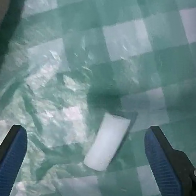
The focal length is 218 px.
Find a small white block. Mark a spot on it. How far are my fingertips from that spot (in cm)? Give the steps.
Where the fingertips would meet: at (86, 134), depth ≈ 12.9 cm
Small white block: at (107, 143), depth ≈ 16.3 cm
Ahead = object depth − fingertip depth = 16.3 − 12.9 = 3.4 cm
Right of the fingertips ≈ 1.6 cm
Down from the fingertips ≈ 1.7 cm
Total distance = √(ahead² + right² + down²) = √(3.4² + 1.6² + 1.7²) = 4.1 cm
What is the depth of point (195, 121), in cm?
16.3
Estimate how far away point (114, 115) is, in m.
0.17
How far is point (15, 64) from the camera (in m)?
0.19
